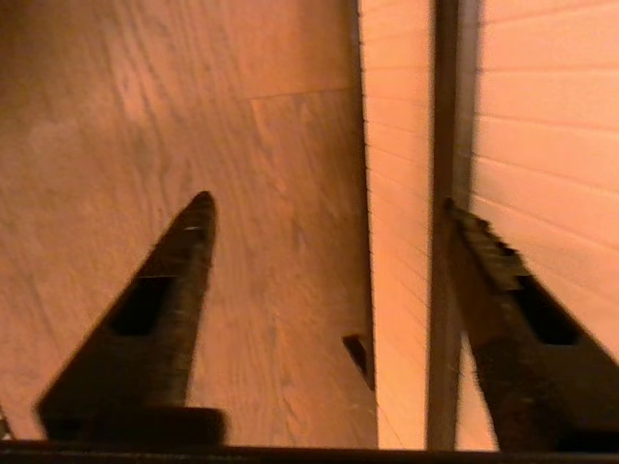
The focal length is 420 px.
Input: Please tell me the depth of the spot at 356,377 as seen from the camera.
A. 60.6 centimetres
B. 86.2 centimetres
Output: A.
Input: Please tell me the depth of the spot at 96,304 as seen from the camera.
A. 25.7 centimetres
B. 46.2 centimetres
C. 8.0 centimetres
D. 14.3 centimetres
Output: B.
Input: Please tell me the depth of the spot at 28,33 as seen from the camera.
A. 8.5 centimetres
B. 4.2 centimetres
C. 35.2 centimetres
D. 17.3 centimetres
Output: C.
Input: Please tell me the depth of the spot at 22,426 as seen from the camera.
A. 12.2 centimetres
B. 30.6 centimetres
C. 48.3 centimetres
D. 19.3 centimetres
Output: C.
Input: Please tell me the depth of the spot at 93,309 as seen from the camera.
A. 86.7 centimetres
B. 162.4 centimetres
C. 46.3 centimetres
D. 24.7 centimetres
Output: C.
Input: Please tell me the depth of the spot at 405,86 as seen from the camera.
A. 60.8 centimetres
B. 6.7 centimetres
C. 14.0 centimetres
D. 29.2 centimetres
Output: D.
